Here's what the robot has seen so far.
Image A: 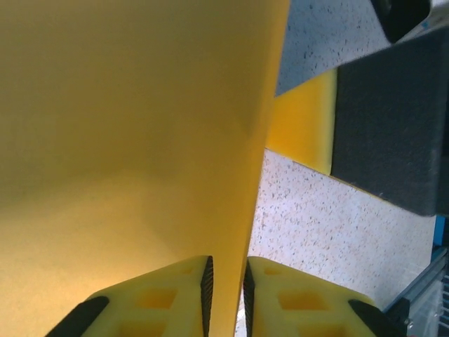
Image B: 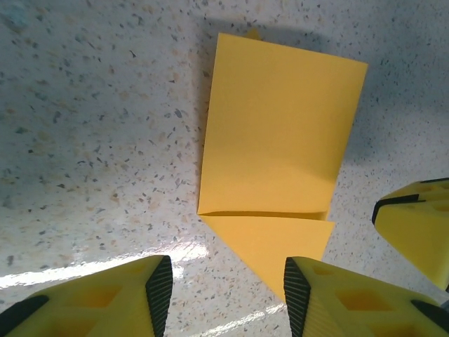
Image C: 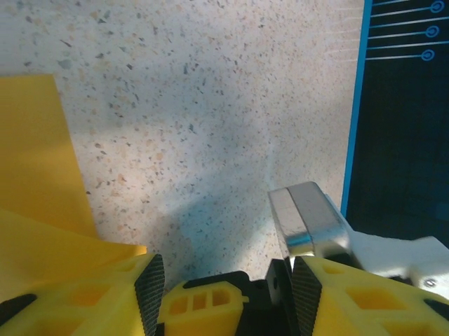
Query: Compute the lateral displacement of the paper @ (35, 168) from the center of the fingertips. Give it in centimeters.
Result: left: 6.9 cm
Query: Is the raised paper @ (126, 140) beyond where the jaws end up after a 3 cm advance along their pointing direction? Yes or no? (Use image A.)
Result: yes
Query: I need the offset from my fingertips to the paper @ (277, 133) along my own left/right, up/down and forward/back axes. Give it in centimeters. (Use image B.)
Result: right: 2.8 cm, up: 1.9 cm and forward: 8.3 cm
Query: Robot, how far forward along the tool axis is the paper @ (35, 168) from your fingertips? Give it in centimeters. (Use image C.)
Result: 1.7 cm
